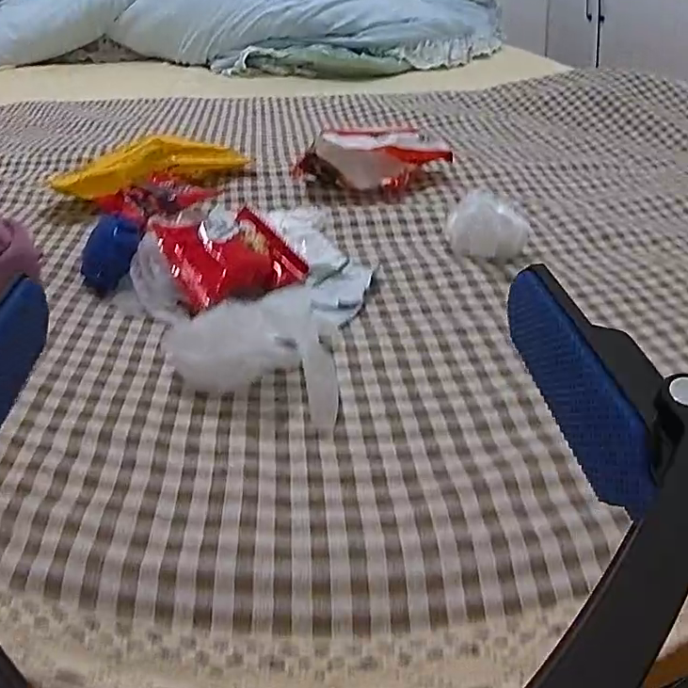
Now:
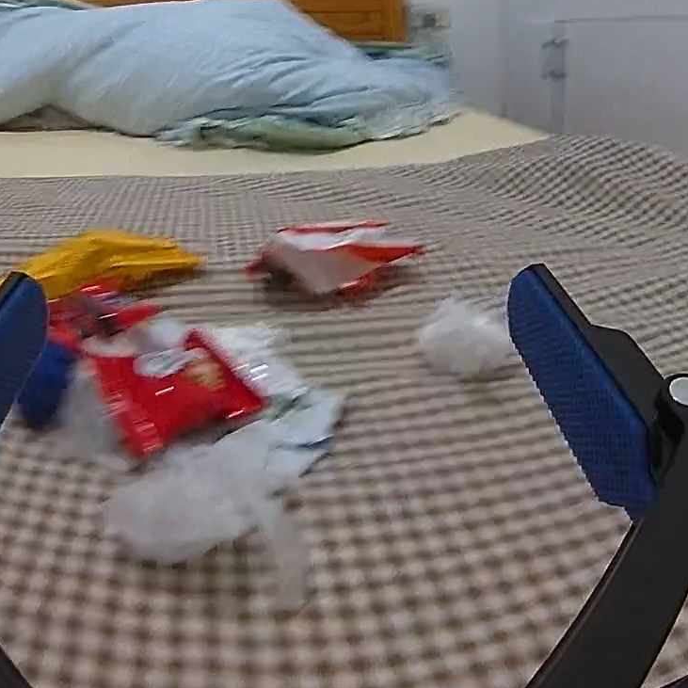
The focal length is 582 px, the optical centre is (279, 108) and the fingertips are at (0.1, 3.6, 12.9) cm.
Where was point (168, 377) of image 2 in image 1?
[222, 244]
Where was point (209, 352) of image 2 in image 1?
[258, 227]
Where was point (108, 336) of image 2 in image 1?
[169, 214]
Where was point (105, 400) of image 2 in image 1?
[166, 264]
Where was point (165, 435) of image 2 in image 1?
[217, 293]
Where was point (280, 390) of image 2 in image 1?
[320, 261]
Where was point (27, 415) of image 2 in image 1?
[94, 284]
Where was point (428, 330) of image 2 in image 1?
[454, 218]
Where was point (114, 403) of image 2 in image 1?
[174, 266]
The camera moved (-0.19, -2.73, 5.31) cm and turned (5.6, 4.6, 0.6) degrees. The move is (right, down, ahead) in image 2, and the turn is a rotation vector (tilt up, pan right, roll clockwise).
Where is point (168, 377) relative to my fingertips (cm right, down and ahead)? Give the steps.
Same point in image 1: (222, 244)
Lens distortion: too large to triangulate
Depth by eye ~ 28.5 cm
Right of the camera ~ -6.0 cm
Down from the camera ~ 14.5 cm
From the fingertips = (right, down, depth) - fingertips = (-6.0, 14.5, 28.5) - (0.1, 3.6, 12.9) = (-6.1, 10.9, 15.6) cm
Would closing now pinch that exact spot? no
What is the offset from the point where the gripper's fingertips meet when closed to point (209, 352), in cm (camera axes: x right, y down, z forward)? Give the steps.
Same point in image 1: (258, 227)
Lens distortion: too large to triangulate
Depth by eye ~ 32.3 cm
Right of the camera ~ -4.2 cm
Down from the camera ~ 14.5 cm
From the fingertips = (right, down, depth) - fingertips = (-4.2, 14.5, 32.3) - (0.1, 3.6, 12.9) = (-4.3, 10.9, 19.4) cm
Would closing now pinch that exact spot? no
